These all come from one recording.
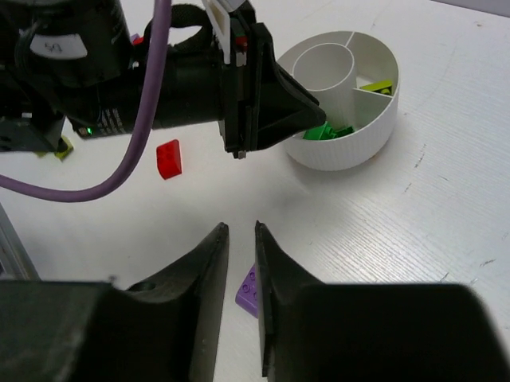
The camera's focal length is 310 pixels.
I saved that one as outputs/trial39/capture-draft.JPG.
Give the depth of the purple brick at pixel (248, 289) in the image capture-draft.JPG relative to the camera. 356 millimetres
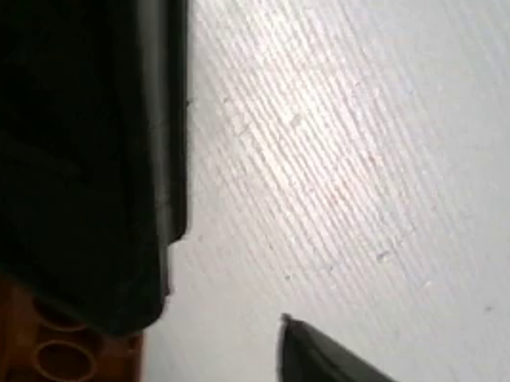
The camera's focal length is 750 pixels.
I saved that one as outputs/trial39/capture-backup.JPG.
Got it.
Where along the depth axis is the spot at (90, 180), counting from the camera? 103 millimetres
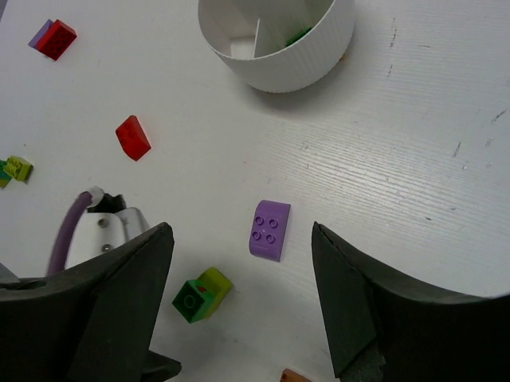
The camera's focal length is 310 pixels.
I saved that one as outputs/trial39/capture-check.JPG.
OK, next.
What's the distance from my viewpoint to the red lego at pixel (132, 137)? 432 millimetres
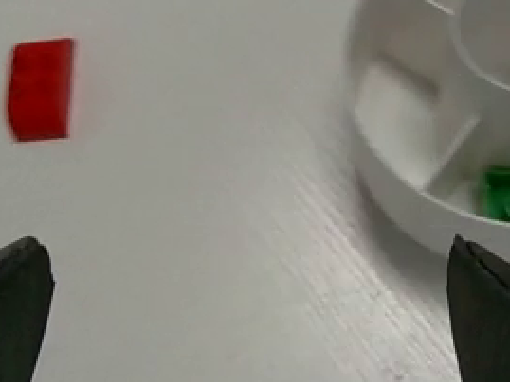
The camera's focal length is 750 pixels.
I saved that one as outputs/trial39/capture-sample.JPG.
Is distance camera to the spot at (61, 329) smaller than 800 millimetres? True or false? true
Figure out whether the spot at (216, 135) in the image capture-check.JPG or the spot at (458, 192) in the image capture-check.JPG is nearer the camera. the spot at (458, 192) in the image capture-check.JPG
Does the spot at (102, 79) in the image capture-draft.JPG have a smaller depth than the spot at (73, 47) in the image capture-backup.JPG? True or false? false
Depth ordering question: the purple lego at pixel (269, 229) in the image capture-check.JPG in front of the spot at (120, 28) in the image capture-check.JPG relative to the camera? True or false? true
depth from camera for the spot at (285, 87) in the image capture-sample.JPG 416 millimetres
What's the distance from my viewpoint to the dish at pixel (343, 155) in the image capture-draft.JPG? 332 millimetres
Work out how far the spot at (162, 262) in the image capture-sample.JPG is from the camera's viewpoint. 391 millimetres
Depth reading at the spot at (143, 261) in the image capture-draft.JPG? 446 millimetres
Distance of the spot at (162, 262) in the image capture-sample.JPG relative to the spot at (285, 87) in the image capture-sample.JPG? 118 millimetres
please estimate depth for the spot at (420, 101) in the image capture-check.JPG 304 millimetres
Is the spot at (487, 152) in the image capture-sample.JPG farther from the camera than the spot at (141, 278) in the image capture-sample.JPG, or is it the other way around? the spot at (141, 278) in the image capture-sample.JPG
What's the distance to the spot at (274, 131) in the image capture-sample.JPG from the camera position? 407 millimetres
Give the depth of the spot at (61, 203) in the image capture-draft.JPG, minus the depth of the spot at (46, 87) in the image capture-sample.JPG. 141 millimetres
